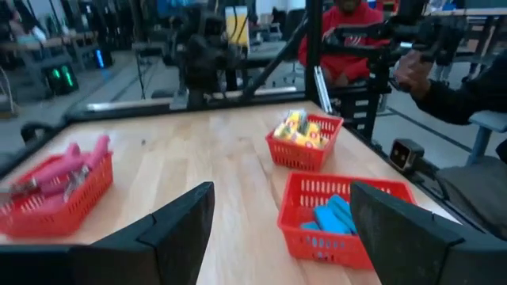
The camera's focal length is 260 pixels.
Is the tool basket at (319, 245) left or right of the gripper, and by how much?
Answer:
Right 5.8 cm.
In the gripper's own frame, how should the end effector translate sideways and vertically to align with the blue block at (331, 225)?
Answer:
Right 8.3 cm; down 14.5 cm.
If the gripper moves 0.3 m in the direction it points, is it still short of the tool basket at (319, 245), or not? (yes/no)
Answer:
No.
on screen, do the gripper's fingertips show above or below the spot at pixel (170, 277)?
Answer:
Above.
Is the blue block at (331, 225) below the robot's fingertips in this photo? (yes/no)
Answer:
Yes.
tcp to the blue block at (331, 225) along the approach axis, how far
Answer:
16.7 cm.
